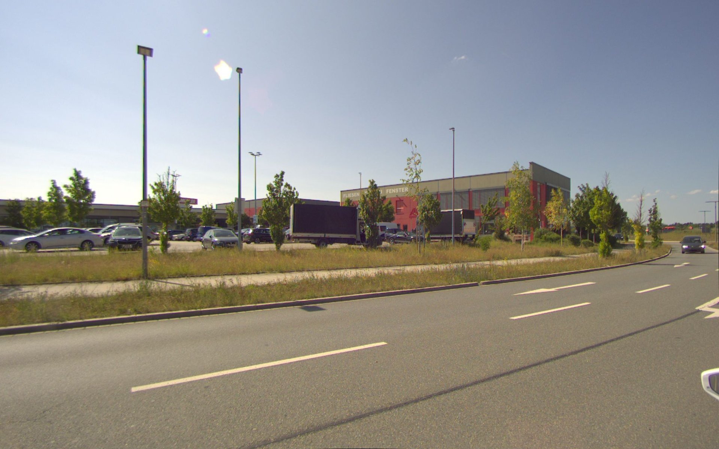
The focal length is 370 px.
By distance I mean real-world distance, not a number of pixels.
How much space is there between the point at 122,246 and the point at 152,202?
240 centimetres

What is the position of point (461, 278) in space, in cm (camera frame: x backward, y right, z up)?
(-1215, 326, -164)

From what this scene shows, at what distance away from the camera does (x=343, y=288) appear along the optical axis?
31.9 feet

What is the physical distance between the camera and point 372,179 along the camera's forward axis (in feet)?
90.9

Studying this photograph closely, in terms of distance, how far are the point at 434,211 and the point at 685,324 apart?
25429 millimetres

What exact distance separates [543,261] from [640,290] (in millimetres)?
8180

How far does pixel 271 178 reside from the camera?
22.2m

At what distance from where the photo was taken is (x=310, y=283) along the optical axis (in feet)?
34.8

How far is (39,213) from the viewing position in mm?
41555

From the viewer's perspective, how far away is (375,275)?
12.2 meters

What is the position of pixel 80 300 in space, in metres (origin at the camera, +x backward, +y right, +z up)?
(-8.20, -6.26, -1.56)

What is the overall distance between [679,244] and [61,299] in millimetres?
50556

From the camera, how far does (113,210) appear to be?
241ft

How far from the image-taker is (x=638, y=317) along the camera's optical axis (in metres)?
6.60

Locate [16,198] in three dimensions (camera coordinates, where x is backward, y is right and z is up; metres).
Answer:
(-58.77, -55.11, 4.42)

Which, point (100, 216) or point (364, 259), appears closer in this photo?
point (364, 259)

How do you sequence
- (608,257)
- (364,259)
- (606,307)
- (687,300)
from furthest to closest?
(608,257)
(364,259)
(687,300)
(606,307)

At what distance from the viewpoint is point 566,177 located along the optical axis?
235 feet

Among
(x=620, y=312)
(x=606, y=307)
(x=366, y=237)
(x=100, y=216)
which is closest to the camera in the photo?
(x=620, y=312)

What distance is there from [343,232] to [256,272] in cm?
1555

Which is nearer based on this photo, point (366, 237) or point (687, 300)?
point (687, 300)

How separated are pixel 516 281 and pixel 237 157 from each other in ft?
54.4
